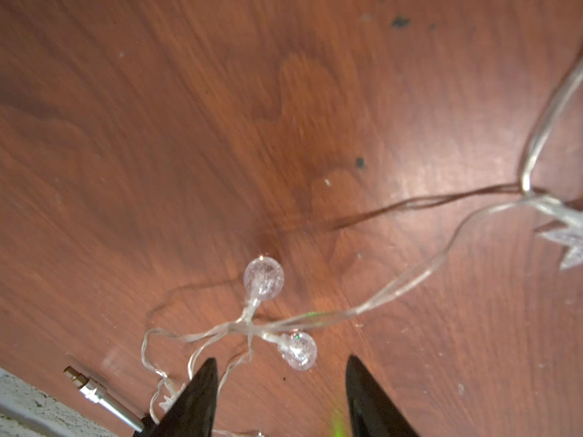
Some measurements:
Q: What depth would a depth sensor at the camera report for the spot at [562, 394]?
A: 125 mm
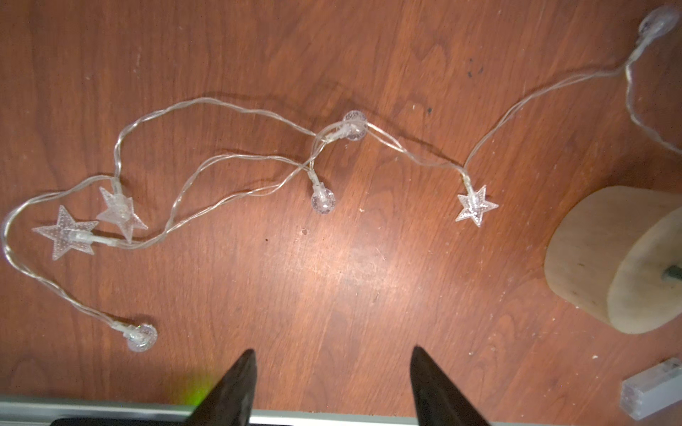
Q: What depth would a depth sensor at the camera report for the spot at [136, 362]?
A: 182 mm
